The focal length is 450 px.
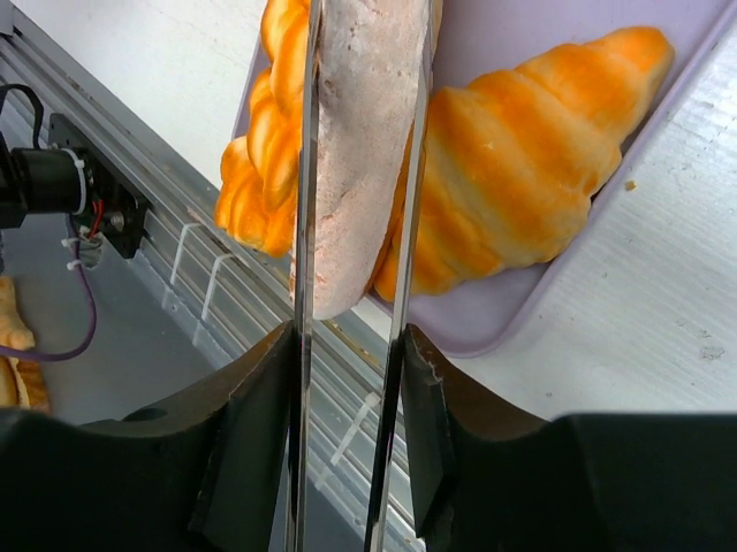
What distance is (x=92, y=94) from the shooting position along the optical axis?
0.451 metres

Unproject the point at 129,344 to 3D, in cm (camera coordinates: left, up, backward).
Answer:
(25.7, -6.6, -48.1)

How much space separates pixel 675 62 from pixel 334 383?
0.250 metres

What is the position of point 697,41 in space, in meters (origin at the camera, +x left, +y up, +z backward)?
(-0.118, 0.087, -0.161)

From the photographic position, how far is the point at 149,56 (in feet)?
1.226

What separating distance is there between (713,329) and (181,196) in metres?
0.377

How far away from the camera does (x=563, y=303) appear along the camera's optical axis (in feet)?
0.677

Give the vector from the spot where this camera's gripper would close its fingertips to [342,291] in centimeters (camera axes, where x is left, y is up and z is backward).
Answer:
(0.6, 1.3, -5.6)

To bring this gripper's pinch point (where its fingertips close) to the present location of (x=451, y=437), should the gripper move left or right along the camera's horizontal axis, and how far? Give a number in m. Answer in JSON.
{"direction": "right", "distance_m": 0.018}

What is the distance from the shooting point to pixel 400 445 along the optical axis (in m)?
0.283

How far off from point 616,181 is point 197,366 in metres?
0.360

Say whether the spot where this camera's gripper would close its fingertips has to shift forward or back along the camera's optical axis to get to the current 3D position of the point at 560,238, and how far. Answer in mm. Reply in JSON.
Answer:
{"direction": "forward", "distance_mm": 23}

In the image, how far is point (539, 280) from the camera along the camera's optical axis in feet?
0.684

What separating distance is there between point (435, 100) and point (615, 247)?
9.8 cm

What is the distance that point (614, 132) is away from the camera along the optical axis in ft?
0.529

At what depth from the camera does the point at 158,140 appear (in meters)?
0.391

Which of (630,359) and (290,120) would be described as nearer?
(630,359)

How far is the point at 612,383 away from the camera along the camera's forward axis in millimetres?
199

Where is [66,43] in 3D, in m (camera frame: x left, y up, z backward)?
(0.313, 0.248, -0.460)

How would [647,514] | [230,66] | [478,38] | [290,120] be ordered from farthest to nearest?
1. [230,66]
2. [290,120]
3. [478,38]
4. [647,514]

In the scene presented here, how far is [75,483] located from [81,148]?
0.513 m

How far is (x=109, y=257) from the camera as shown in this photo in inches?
18.77

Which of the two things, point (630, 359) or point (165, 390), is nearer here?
point (630, 359)

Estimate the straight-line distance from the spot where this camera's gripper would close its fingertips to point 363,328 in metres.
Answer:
0.135

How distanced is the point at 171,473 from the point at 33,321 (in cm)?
76.3

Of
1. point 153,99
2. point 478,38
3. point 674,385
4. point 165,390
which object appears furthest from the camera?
point 165,390

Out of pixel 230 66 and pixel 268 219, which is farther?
pixel 230 66
